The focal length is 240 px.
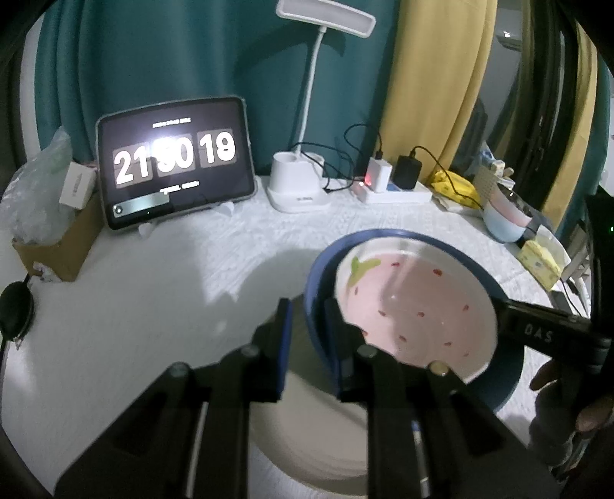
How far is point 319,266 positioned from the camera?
0.16 meters

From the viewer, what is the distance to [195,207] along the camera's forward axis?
1.069 feet

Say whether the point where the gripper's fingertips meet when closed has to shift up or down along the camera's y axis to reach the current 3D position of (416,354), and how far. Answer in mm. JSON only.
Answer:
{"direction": "down", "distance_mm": 46}

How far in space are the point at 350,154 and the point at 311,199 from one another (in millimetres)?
156

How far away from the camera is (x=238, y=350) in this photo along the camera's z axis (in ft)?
0.25

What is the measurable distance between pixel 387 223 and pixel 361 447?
345mm

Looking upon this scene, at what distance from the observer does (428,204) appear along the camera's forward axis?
48.1 centimetres

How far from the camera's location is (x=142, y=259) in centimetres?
25.0

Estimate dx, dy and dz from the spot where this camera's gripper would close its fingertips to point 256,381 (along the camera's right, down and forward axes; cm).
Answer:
(-1.6, 1.0, -6.1)

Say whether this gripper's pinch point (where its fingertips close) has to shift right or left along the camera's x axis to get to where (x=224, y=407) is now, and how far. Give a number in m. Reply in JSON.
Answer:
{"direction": "left", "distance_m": 0.022}

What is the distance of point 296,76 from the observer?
1.032 feet

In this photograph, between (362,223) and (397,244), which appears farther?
(362,223)

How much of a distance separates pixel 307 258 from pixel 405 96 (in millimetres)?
368

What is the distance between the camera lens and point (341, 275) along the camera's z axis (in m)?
0.15

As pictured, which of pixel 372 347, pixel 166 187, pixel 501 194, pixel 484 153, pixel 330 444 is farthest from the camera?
pixel 484 153

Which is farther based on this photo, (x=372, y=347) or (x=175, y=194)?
(x=175, y=194)

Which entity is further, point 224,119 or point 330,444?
point 224,119

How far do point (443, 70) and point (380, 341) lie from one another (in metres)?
0.50

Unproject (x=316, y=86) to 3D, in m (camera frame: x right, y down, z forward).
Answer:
(0.019, -0.275, 0.333)

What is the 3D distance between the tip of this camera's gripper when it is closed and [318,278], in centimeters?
2.5

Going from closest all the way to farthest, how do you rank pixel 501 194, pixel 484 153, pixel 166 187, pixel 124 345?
pixel 124 345 → pixel 166 187 → pixel 501 194 → pixel 484 153

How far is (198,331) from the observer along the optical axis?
0.657 feet

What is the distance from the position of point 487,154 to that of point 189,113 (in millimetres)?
702

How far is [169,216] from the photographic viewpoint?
1.008 feet

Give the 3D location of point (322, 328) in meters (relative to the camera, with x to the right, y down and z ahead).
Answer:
(0.009, 0.043, 0.119)

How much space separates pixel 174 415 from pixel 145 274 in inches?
9.63

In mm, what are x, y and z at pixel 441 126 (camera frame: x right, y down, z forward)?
(304, -271, 411)
